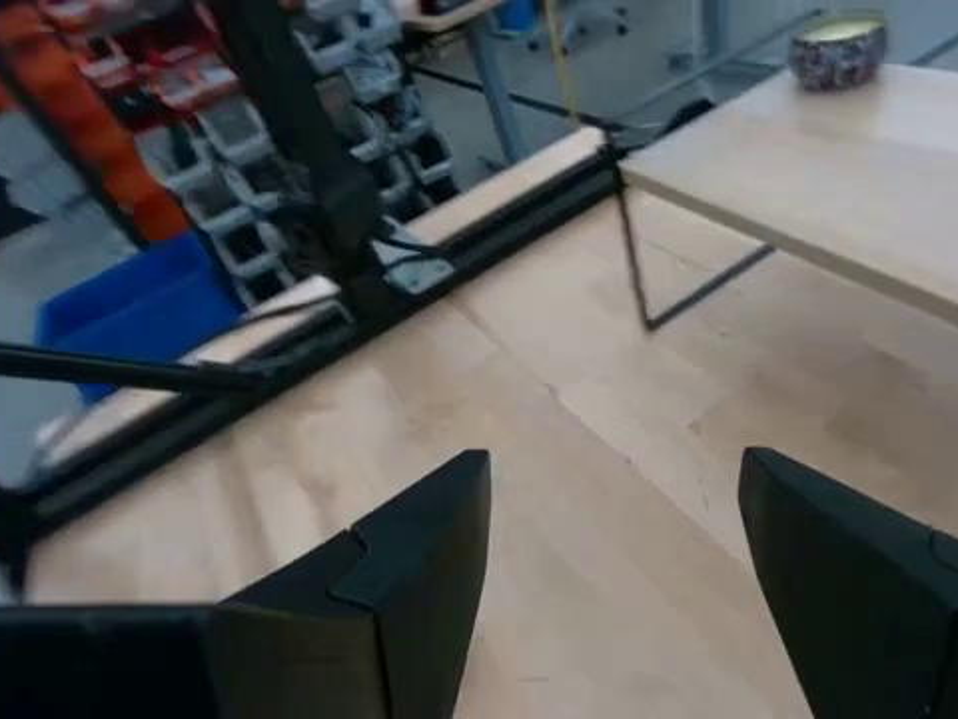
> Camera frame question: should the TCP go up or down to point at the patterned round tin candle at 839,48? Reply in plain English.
Looks like up.
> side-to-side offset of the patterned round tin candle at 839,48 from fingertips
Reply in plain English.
Looks like 17.5 cm to the right.
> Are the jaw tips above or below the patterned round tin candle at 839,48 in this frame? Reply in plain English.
In the frame, the jaw tips are below the patterned round tin candle at 839,48.
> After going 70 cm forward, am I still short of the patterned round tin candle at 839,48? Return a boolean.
false
